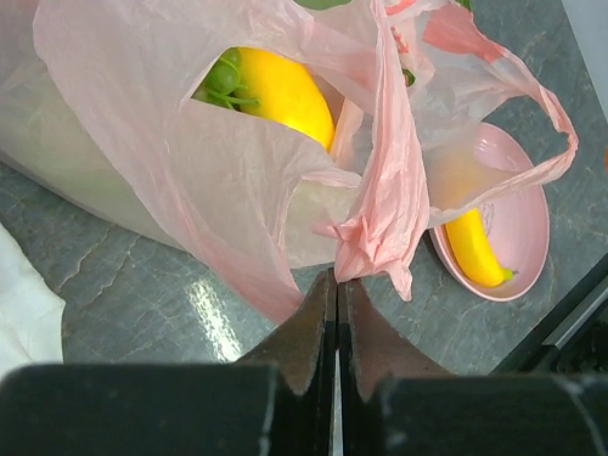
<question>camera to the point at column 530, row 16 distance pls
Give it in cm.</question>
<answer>The depth is 65.5 cm.</answer>
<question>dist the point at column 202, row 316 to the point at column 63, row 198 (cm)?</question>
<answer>Roughly 12.5 cm in a straight line.</answer>
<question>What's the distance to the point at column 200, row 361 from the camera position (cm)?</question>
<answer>It's about 36.1 cm away.</answer>
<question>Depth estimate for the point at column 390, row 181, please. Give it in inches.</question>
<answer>5.3 in from the camera.</answer>
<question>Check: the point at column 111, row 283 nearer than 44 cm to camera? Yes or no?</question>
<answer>Yes.</answer>
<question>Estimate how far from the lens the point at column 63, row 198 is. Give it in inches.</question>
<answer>The camera is 13.1 in from the point at column 63, row 198.</answer>
